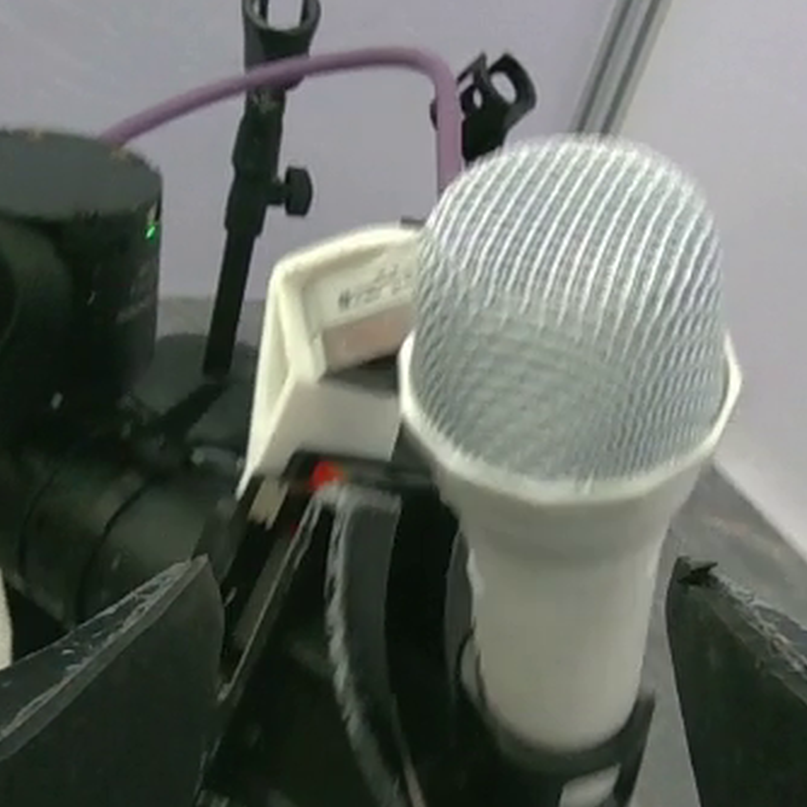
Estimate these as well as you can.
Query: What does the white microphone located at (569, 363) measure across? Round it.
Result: 0.04 meters
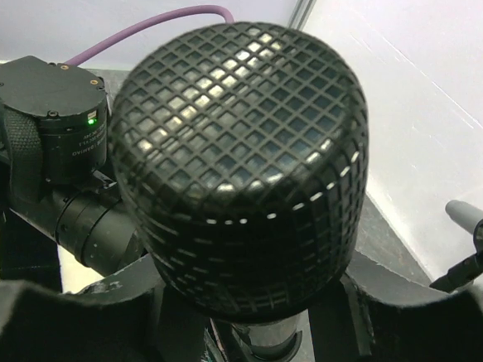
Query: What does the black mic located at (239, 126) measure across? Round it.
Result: 0.04 meters
